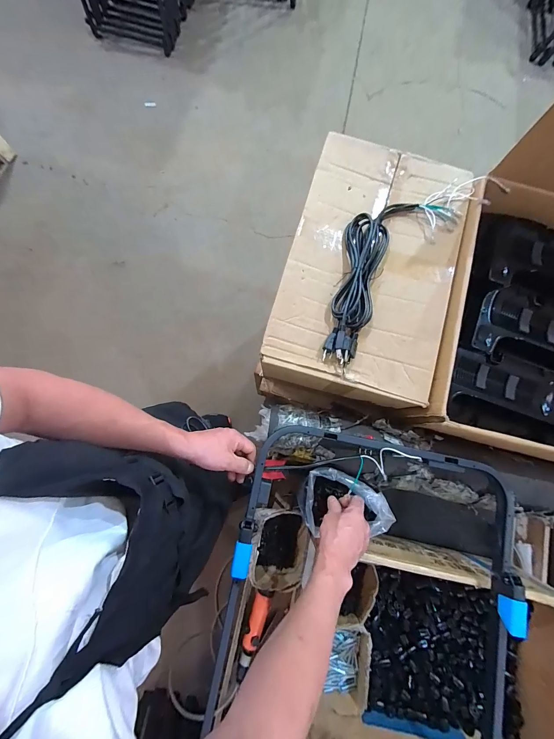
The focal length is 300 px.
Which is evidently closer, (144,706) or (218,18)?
(144,706)

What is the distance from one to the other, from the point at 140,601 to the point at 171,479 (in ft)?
0.67

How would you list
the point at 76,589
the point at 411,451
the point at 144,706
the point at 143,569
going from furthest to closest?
the point at 144,706
the point at 411,451
the point at 143,569
the point at 76,589

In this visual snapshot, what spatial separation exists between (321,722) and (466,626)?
1.274 ft

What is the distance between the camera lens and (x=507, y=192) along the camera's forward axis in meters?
0.66

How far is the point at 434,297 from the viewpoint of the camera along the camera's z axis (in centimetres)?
62.5

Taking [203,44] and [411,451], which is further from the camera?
[203,44]

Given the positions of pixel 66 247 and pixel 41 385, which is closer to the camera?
pixel 41 385

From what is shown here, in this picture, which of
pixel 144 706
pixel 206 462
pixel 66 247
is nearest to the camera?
pixel 206 462

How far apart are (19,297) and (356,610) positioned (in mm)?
2002

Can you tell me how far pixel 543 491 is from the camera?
2.038 feet

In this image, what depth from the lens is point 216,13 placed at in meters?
1.87

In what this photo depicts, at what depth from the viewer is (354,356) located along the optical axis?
23.56 inches

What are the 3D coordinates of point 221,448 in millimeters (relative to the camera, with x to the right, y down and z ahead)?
(-97, 140, 535)

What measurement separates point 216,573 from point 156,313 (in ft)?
4.04

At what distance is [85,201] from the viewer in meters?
1.65

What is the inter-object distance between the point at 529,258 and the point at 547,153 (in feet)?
0.64

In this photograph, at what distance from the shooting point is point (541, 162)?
0.61 meters

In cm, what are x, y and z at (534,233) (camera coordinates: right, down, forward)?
(58.4, -30.8, 68.7)

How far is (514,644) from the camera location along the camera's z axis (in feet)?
2.32

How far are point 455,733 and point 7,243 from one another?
251.3 cm

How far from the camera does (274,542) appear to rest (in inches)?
29.66

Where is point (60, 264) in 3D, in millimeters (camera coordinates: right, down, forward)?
(-1154, -558, 1613)
